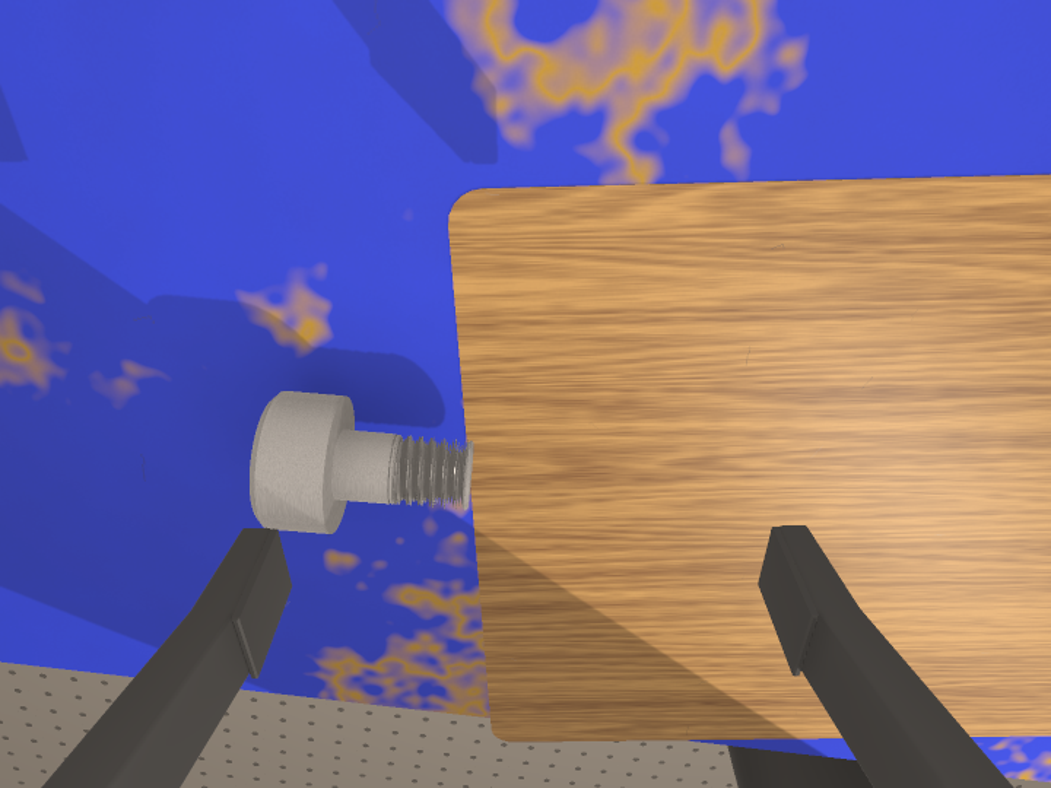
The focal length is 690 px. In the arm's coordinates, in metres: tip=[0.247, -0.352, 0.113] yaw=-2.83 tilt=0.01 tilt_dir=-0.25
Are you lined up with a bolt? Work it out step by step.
Bolt: at (342, 464)
Spot straight below the gripper: (526, 369)
Gap right in the image ≈ -0.049 m
Gap up in the image ≈ -0.014 m
Image right, in the arm's axes = (cos(yaw), sin(yaw)) = (cos(-2.83), sin(-2.83)) = (-0.952, -0.307)
Image up, in the arm's axes = (-sin(yaw), cos(yaw)) = (0.307, -0.952)
Move = gap right × image right + gap up × image up = -0.049 × (-0.952, -0.307) + (-0.014) × (0.307, -0.952) = (0.042, 0.028) m
Goal = tip + move = (0.247, -0.352) + (0.042, 0.028) = (0.289, -0.324) m
Distance to move = √(0.042² + 0.028²) = 0.050 m
Lined up (within 0.02 m)? 0.050 ≥ 0.02, so no
